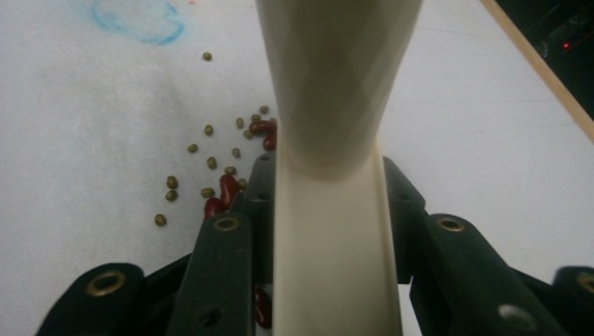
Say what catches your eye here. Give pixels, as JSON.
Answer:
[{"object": "scraper", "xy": [336, 84]}]

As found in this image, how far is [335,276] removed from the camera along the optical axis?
0.225ft

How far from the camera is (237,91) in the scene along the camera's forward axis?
0.574 ft

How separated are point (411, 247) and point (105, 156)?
0.419 ft

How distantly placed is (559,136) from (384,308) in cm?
32.1

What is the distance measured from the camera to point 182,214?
0.432 feet

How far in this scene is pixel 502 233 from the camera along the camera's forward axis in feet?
0.643

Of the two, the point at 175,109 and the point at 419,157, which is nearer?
the point at 175,109

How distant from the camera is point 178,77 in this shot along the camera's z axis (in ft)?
0.543

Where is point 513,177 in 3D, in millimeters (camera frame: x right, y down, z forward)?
(164, 7, 229)

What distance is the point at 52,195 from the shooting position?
118 millimetres

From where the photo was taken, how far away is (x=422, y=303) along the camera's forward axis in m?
0.069

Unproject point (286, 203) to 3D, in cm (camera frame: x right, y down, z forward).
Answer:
(-0.3, 1.0, 8.1)

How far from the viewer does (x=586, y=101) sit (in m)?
1.349

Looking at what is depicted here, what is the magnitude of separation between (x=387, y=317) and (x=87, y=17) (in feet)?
0.660

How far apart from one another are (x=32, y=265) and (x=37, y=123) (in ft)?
0.199

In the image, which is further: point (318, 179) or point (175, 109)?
point (175, 109)

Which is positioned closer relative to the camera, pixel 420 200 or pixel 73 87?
pixel 420 200
